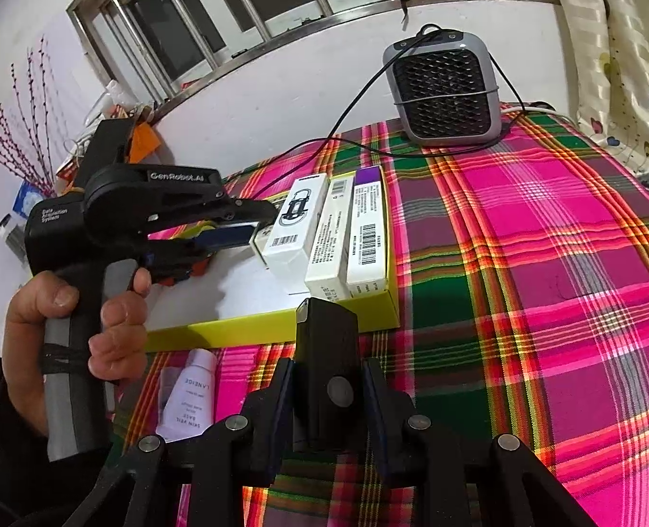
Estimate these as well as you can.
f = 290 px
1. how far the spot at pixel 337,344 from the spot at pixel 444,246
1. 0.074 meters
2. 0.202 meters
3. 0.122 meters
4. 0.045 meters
3.
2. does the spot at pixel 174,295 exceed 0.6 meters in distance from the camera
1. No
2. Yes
1.
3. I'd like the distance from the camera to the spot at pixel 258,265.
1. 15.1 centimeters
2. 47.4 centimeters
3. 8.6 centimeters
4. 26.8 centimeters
4.
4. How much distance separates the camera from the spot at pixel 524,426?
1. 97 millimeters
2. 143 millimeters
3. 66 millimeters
1.
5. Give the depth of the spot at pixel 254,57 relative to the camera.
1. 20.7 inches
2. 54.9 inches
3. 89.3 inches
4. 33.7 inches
1.
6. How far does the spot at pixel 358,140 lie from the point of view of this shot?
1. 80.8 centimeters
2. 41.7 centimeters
2.
